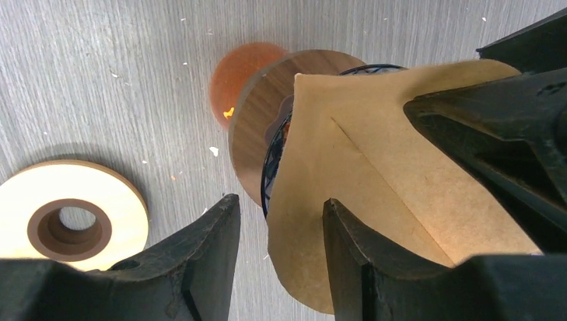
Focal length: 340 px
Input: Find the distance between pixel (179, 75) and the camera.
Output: About 28.8 centimeters
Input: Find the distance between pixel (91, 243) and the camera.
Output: About 29.4 centimeters
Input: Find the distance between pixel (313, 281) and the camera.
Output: About 14.0 centimeters
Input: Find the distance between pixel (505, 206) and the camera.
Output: About 10.5 centimeters
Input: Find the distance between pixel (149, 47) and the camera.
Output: About 27.3 centimeters
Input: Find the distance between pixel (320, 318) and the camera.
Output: About 45.2 centimeters
